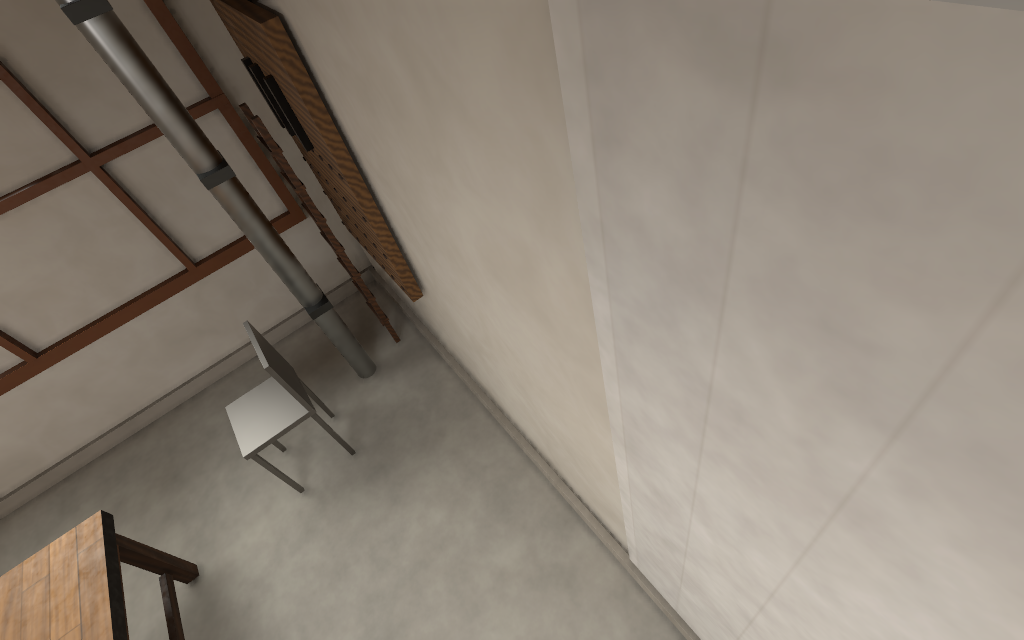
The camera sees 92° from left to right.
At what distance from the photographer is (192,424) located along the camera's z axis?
152.44 inches

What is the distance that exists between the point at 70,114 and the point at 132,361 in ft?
5.724

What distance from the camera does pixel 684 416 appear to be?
3.289 ft

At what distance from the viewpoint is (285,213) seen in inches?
147.19

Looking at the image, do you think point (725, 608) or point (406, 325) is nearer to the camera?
point (725, 608)

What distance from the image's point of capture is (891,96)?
1.239 ft

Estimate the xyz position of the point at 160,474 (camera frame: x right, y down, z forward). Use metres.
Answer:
(-2.559, 1.125, 3.628)

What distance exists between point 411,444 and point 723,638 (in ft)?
6.903

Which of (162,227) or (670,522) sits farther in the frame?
(162,227)

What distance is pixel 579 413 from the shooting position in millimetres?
1716

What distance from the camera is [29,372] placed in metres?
3.269

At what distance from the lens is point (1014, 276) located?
0.382 metres

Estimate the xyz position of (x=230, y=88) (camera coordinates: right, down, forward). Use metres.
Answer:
(-1.775, -1.460, 3.141)

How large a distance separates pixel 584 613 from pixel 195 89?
3.716 m

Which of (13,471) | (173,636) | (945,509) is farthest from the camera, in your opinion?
(13,471)

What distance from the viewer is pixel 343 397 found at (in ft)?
12.189

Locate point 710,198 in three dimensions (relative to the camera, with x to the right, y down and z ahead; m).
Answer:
(0.236, -0.144, 0.592)

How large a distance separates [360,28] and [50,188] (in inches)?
108.01

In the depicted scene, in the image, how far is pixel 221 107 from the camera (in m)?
3.116

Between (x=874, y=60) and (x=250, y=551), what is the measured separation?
12.112ft

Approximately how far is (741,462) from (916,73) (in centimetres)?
72.7

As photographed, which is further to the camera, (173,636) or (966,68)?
(173,636)

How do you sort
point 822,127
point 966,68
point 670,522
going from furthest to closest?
1. point 670,522
2. point 822,127
3. point 966,68
